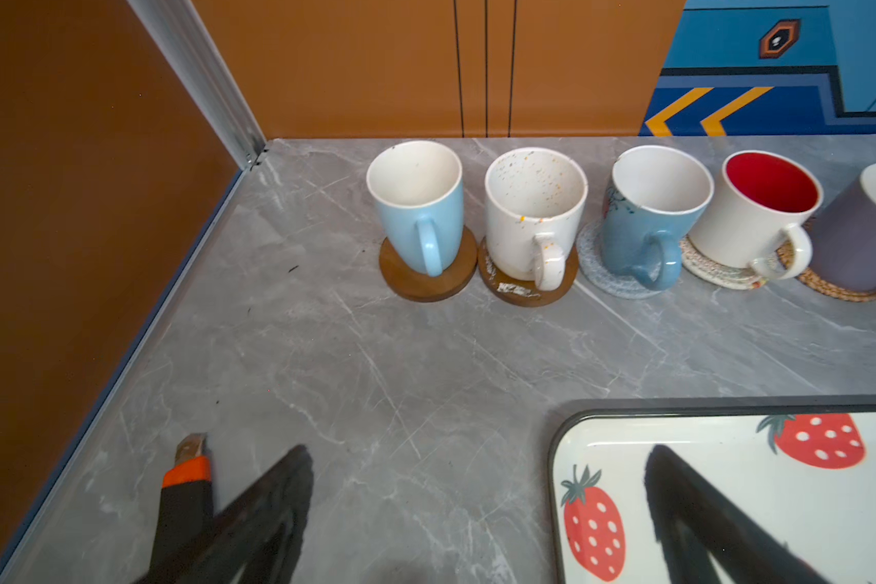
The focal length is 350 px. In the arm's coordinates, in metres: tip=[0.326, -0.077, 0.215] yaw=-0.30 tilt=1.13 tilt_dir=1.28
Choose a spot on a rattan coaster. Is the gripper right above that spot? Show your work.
Rattan coaster: at (833, 287)
Spot straight below the gripper: (478, 526)
Error right in the picture ~ 0.367 m
Error up in the picture ~ 0.186 m
Picture right, in the arm's axes = (cos(yaw), sin(yaw)) = (cos(-0.30), sin(-0.30)) = (0.955, -0.296)
Picture up, in the arm's axes = (-sin(yaw), cos(yaw)) = (0.296, 0.955)
Move = error right * picture right + error up * picture up = 0.367 * (0.955, -0.296) + 0.186 * (0.296, 0.955) = (0.406, 0.069) m
New position = tip + move = (0.326, -0.077) + (0.406, 0.069) = (0.732, -0.008) m
Length of the move = sqrt(0.406**2 + 0.069**2) = 0.412 m
Lined up (within 0.02 m)? 0.412 >= 0.02, so no
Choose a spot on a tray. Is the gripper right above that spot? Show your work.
Tray: at (614, 436)
Spot straight below the gripper: (478, 526)
Error right in the picture ~ 0.109 m
Error up in the picture ~ 0.054 m
Picture right, in the arm's axes = (cos(yaw), sin(yaw)) = (cos(-0.30), sin(-0.30)) = (0.955, -0.296)
Picture up, in the arm's axes = (-sin(yaw), cos(yaw)) = (0.296, 0.955)
Move = error right * picture right + error up * picture up = 0.109 * (0.955, -0.296) + 0.054 * (0.296, 0.955) = (0.120, 0.019) m
New position = tip + move = (0.326, -0.077) + (0.120, 0.019) = (0.446, -0.058) m
Length of the move = sqrt(0.120**2 + 0.019**2) = 0.121 m
Lined up (within 0.02 m)? 0.121 >= 0.02, so no
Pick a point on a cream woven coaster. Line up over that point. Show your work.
Cream woven coaster: at (709, 271)
Spot straight below the gripper: (478, 526)
Error right in the picture ~ 0.245 m
Error up in the picture ~ 0.205 m
Picture right, in the arm's axes = (cos(yaw), sin(yaw)) = (cos(-0.30), sin(-0.30)) = (0.955, -0.296)
Picture up, in the arm's axes = (-sin(yaw), cos(yaw)) = (0.296, 0.955)
Move = error right * picture right + error up * picture up = 0.245 * (0.955, -0.296) + 0.205 * (0.296, 0.955) = (0.295, 0.123) m
New position = tip + move = (0.326, -0.077) + (0.295, 0.123) = (0.621, 0.046) m
Length of the move = sqrt(0.295**2 + 0.123**2) = 0.320 m
Lined up already (within 0.02 m)? 0.320 >= 0.02, so no
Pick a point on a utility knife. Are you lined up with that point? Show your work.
Utility knife: at (183, 479)
Spot straight below the gripper: (478, 526)
Error right in the picture ~ -0.224 m
Error up in the picture ~ 0.028 m
Picture right, in the arm's axes = (cos(yaw), sin(yaw)) = (cos(-0.30), sin(-0.30)) = (0.955, -0.296)
Picture up, in the arm's axes = (-sin(yaw), cos(yaw)) = (0.296, 0.955)
Move = error right * picture right + error up * picture up = -0.224 * (0.955, -0.296) + 0.028 * (0.296, 0.955) = (-0.206, 0.093) m
New position = tip + move = (0.326, -0.077) + (-0.206, 0.093) = (0.120, 0.016) m
Length of the move = sqrt((-0.206)**2 + 0.093**2) = 0.226 m
Lined up (within 0.02 m)? 0.226 >= 0.02, so no
